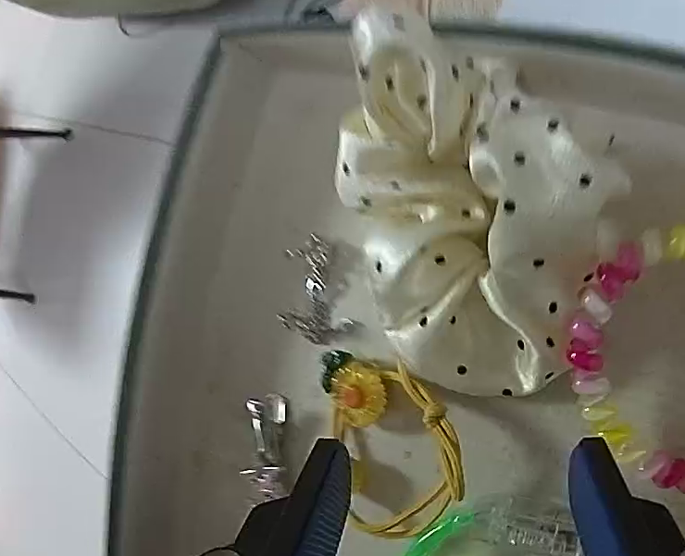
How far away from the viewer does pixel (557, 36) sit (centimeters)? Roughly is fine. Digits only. 12
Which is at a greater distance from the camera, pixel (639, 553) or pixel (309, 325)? pixel (309, 325)
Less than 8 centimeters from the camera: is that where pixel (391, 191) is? No.
